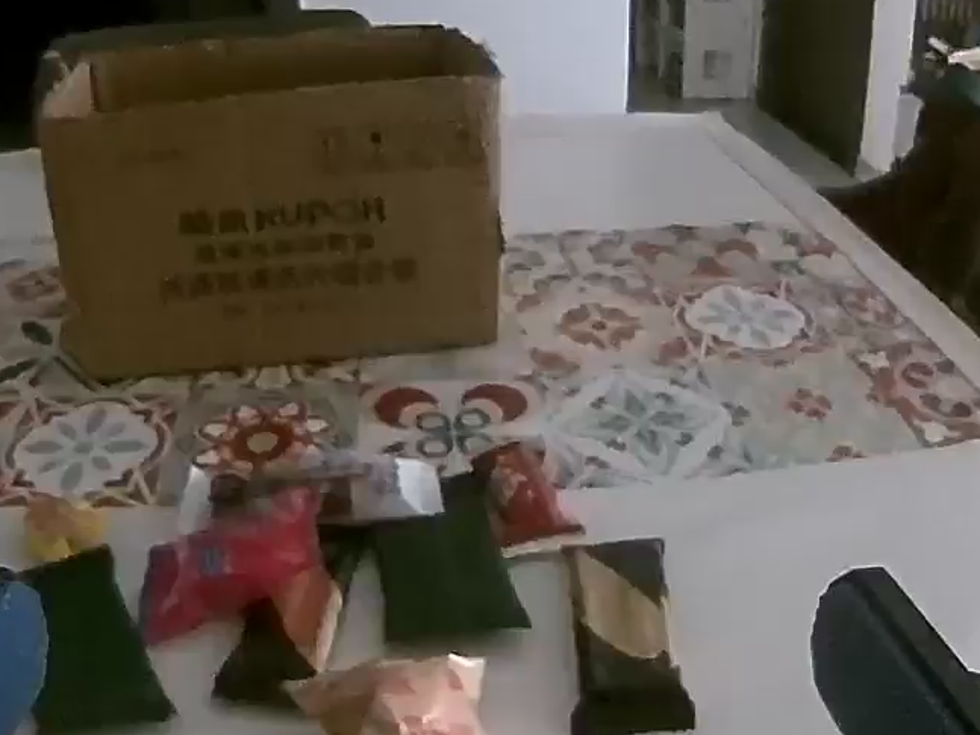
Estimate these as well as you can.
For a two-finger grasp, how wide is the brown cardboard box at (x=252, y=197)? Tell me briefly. The real-world width of the brown cardboard box at (x=252, y=197) is close to 225 mm.
